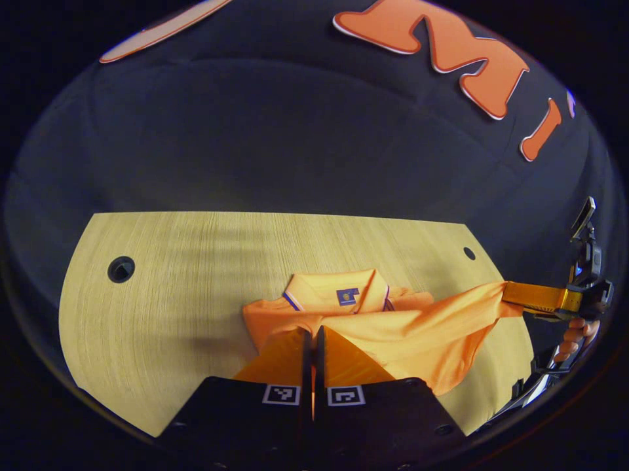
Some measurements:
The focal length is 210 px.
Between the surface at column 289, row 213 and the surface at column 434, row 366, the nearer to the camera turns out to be the surface at column 434, row 366.
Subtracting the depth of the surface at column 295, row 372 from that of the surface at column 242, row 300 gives 19.0 centimeters.
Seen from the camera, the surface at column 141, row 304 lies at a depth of 21.0 centimeters.
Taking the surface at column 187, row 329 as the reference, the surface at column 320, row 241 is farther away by 17.3 centimeters.
